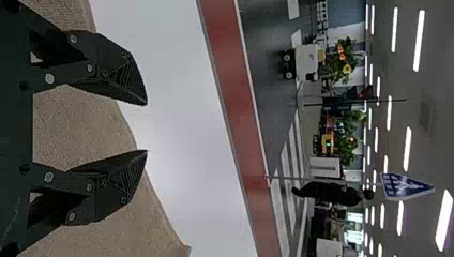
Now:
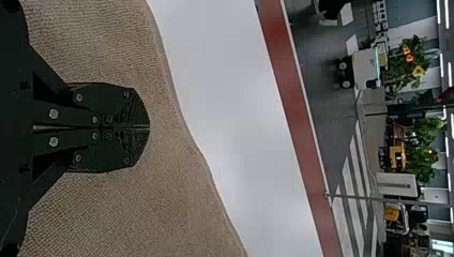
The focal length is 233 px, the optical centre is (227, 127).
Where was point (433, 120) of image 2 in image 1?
[356, 113]
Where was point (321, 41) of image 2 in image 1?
[269, 32]
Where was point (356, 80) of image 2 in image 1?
[297, 72]
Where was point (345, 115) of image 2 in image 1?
[286, 104]
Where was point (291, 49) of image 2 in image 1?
[239, 37]
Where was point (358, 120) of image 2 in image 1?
[297, 109]
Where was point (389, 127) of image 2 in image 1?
[323, 118]
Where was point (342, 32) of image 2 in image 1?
[288, 26]
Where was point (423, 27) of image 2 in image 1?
[355, 30]
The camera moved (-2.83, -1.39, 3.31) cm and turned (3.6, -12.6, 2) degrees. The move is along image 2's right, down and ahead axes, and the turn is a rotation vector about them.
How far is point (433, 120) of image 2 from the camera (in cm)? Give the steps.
Match in image 1: (356, 113)
Lens distortion: small
Without the rotation = (356, 113) rotated by (-3.6, 12.6, -2) degrees = (433, 120)
Shift in x = 433 - 433 = 0 px, too small to triangulate
Depth by eye: about 1024.7 cm
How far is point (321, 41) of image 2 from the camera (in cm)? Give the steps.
Match in image 1: (269, 32)
Lens distortion: small
Without the rotation = (269, 32) rotated by (-3.6, 12.6, -2) degrees = (320, 41)
Shift in x = 320 - 321 = -1 px, too small to triangulate
Depth by eye: about 394.9 cm
